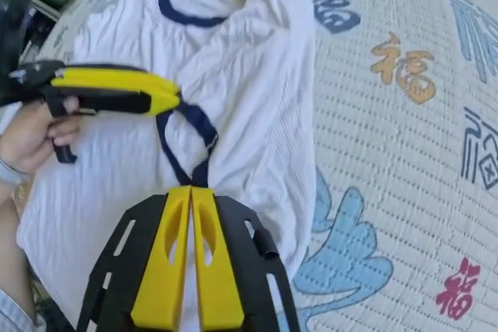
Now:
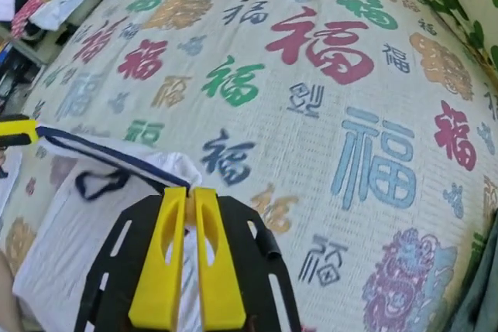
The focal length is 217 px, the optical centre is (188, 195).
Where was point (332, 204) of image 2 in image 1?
[470, 72]
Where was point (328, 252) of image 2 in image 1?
[484, 136]
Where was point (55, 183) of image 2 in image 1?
hidden
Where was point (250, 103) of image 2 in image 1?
out of view
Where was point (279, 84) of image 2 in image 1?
out of view
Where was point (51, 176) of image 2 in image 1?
hidden
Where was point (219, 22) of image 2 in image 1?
out of view
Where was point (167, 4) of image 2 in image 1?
out of view
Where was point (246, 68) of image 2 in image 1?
out of view
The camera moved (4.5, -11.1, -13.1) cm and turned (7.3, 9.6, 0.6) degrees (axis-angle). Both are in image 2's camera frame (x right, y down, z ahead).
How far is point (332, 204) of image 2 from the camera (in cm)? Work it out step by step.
Match in image 1: (470, 72)
Lens distortion: too large to triangulate
Depth ≈ 24.5 cm
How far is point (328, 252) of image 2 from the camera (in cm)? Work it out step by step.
Match in image 1: (484, 136)
Lens distortion: too large to triangulate
Depth ≈ 23.4 cm
